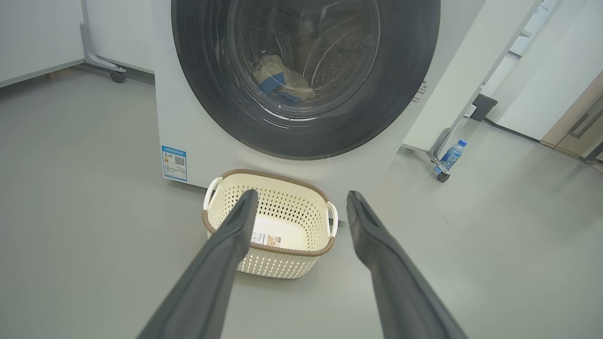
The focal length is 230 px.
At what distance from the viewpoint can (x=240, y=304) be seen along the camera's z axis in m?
0.498

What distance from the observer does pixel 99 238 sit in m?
0.521

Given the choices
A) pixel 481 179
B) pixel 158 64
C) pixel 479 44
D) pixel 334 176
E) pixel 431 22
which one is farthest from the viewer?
pixel 481 179

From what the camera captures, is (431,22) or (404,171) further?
(404,171)

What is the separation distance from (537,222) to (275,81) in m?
1.630

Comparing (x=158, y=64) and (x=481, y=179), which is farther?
(x=481, y=179)

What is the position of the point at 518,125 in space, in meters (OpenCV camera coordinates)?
(3.011, -0.748, 3.057)

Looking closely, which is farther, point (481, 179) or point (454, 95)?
point (481, 179)

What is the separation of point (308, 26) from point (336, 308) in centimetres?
65.6

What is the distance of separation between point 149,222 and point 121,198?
0.123 metres

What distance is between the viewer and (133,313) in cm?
42.7

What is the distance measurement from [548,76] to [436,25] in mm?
3759

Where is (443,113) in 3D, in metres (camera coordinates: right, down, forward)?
(0.774, -0.365, 1.238)

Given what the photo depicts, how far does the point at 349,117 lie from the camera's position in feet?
1.675

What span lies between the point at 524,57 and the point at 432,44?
3.806 m

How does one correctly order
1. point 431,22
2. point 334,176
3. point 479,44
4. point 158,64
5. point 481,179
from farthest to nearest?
1. point 481,179
2. point 479,44
3. point 334,176
4. point 158,64
5. point 431,22

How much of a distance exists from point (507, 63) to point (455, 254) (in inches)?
136.93

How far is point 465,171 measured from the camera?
1527 mm

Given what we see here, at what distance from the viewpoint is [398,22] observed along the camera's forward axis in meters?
0.408

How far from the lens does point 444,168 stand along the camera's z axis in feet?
4.208

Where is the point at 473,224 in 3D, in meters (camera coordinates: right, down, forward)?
(0.790, 0.209, 1.031)

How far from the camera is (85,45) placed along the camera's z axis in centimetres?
106.8

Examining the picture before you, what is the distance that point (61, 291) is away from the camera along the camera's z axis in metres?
0.418
